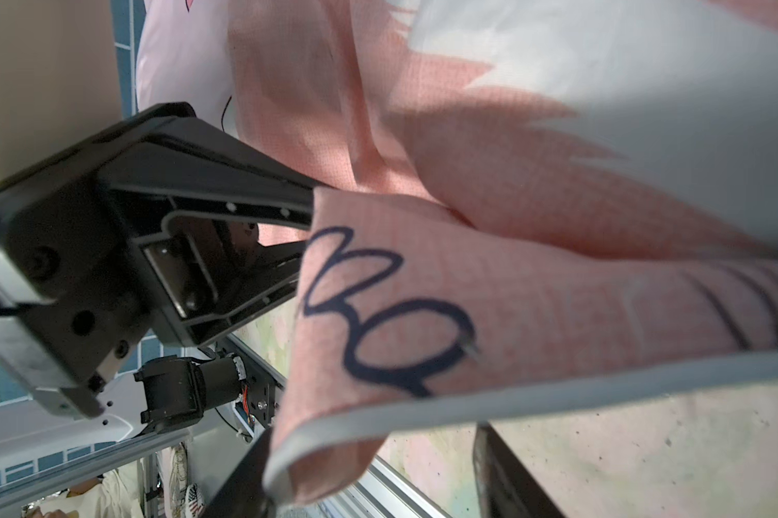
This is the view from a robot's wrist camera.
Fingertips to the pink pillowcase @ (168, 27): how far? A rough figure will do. 0.43 m
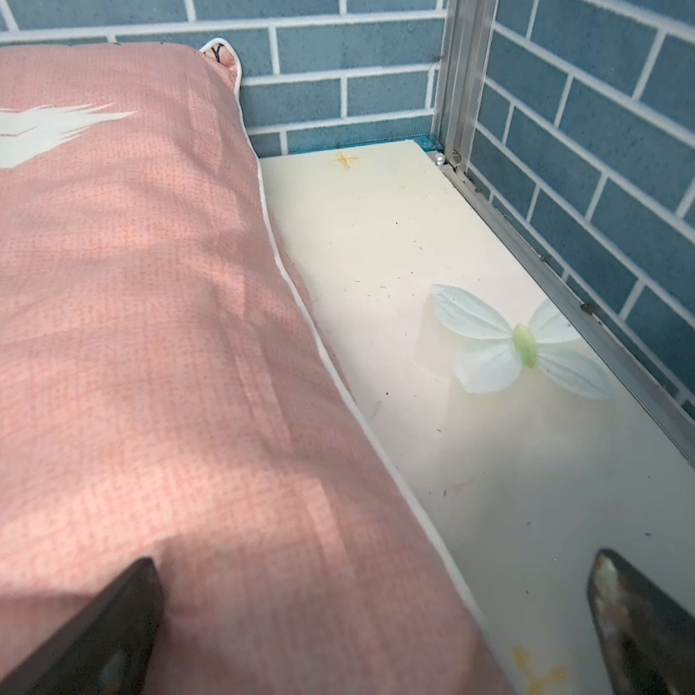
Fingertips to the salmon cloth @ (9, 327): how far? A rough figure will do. 0.13 m
